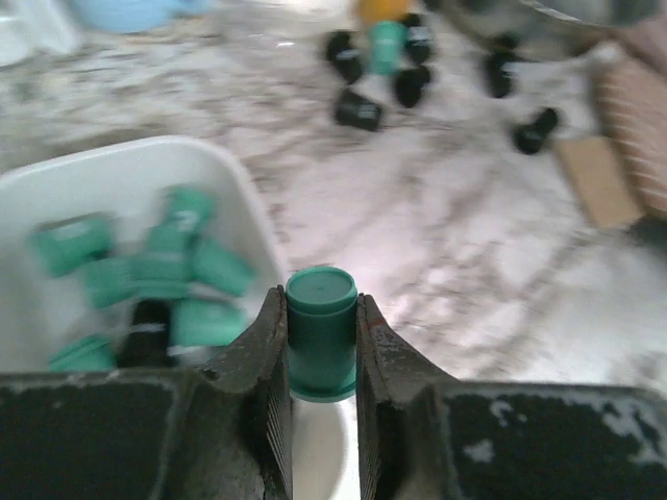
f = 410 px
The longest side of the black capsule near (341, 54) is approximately 4.7 centimeters.
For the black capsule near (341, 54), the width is 2.8 centimeters.
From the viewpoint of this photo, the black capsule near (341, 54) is 37.3 centimeters away.
